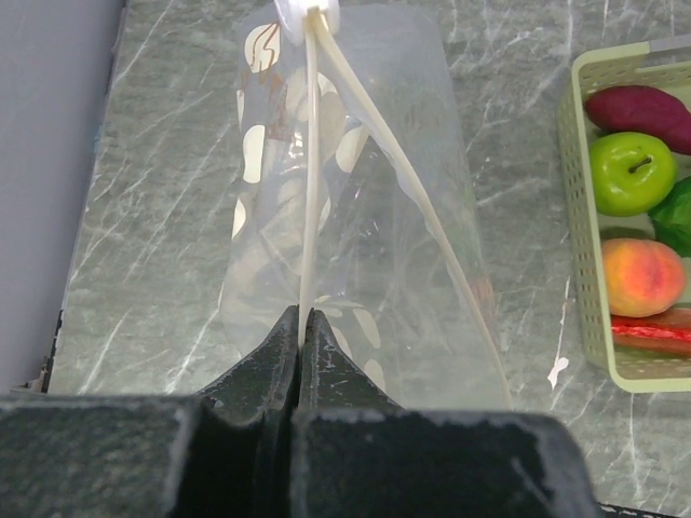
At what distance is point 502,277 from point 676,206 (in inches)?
6.30

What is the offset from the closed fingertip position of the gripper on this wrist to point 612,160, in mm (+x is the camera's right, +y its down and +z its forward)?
(248, -106, 270)

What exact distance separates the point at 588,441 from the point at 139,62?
607 millimetres

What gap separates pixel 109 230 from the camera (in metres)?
0.474

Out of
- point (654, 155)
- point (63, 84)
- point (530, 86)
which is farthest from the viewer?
point (530, 86)

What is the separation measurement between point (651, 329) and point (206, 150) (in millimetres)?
458

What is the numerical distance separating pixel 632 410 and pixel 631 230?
0.593ft

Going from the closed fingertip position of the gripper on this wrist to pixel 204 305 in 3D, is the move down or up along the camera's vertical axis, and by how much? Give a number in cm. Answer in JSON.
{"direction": "down", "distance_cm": 3.0}

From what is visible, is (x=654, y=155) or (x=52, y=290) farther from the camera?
(x=52, y=290)

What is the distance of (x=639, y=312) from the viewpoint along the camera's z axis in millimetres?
417

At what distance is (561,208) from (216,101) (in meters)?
0.376

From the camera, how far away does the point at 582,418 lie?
47.2cm

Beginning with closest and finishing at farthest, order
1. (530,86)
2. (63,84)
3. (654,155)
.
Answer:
(654,155)
(63,84)
(530,86)

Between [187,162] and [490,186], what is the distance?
0.316 m

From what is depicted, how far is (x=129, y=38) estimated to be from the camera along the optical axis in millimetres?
489

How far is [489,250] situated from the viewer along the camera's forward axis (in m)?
0.482

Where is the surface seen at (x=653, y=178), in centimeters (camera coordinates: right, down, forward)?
(26.8, -7.0, 41.4)

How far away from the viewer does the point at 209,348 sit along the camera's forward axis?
0.469m

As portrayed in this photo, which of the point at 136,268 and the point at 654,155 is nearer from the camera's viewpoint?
the point at 654,155

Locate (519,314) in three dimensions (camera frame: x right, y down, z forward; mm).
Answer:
(176, 56, 478)

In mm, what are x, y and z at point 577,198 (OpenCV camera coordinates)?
(216, -57, 443)

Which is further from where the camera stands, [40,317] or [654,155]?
[40,317]

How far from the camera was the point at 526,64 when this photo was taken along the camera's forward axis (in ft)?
1.631

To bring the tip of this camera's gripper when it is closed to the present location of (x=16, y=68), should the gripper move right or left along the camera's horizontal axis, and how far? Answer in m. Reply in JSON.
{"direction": "left", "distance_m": 0.267}

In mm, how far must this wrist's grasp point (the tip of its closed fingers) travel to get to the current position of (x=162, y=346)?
371

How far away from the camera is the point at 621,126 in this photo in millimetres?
446

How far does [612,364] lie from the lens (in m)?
0.401
